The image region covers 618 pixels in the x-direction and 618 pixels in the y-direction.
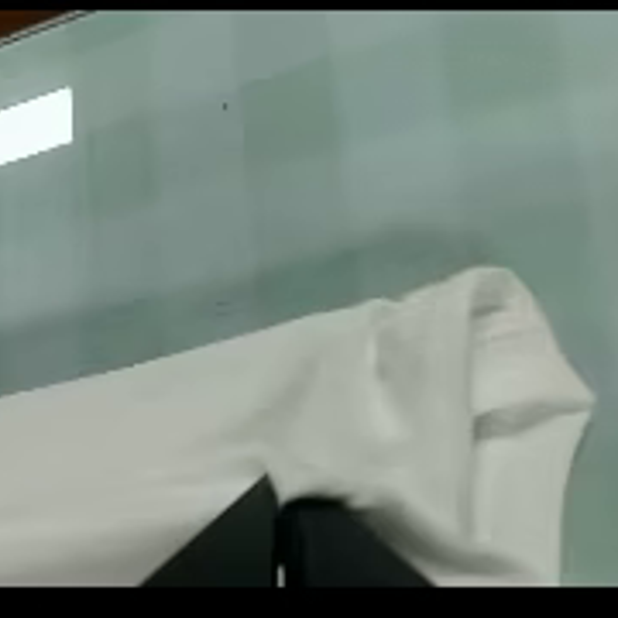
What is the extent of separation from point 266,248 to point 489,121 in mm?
93

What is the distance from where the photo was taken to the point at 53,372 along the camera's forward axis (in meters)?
0.322

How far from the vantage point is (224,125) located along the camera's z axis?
12.90 inches

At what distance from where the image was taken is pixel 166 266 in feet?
1.041

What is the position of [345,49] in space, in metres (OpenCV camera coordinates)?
(0.014, -0.103, 0.319)

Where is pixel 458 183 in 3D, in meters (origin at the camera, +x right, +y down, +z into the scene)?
(0.053, -0.045, 0.285)

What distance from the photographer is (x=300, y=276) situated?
29.5 cm

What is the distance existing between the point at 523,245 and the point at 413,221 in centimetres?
4.0

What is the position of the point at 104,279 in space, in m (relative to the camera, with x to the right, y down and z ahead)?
(-0.085, -0.012, 0.326)

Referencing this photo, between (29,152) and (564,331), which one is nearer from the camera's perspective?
(564,331)

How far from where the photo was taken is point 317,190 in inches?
11.96

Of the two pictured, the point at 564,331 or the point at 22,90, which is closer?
the point at 564,331

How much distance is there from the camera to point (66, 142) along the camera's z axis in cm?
35.4

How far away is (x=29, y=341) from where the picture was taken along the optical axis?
330 millimetres

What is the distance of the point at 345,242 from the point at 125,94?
0.428ft

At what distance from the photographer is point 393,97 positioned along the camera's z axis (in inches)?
12.00

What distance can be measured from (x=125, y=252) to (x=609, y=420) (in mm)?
196

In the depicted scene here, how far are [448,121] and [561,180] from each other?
0.047 m

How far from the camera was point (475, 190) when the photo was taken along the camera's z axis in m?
0.282

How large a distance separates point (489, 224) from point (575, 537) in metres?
0.107
